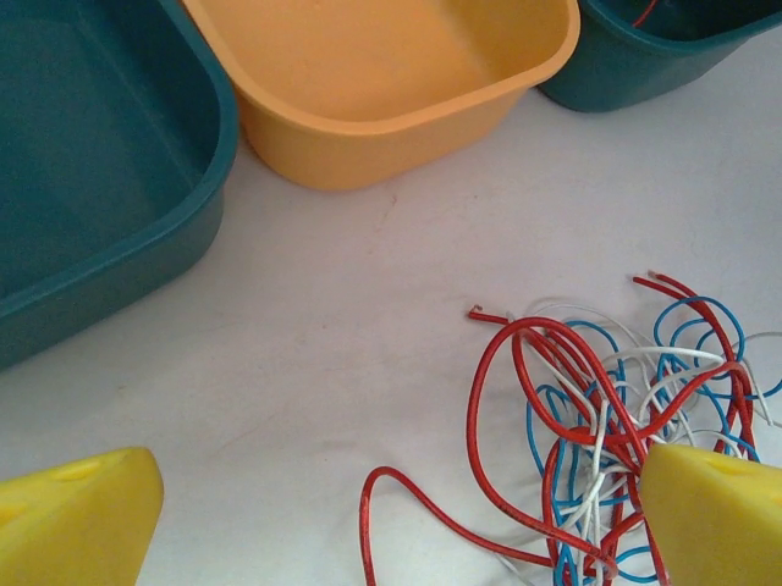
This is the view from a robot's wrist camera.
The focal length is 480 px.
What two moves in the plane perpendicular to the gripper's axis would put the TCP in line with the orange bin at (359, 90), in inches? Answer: 0.8 inches to the left / 2.3 inches up
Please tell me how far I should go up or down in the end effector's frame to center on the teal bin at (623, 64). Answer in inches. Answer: 2.8 inches up
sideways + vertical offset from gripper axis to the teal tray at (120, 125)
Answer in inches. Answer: 4.9 inches to the left / 1.9 inches up
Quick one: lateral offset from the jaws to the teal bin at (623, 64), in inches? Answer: 4.4 inches to the right
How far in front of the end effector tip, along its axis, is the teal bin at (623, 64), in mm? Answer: 191 millimeters
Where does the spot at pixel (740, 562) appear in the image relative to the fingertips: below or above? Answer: below
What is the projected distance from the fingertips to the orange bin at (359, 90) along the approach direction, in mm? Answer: 200 millimeters
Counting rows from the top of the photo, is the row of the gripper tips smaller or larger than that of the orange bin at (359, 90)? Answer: larger
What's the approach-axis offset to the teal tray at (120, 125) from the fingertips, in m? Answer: 0.155 meters
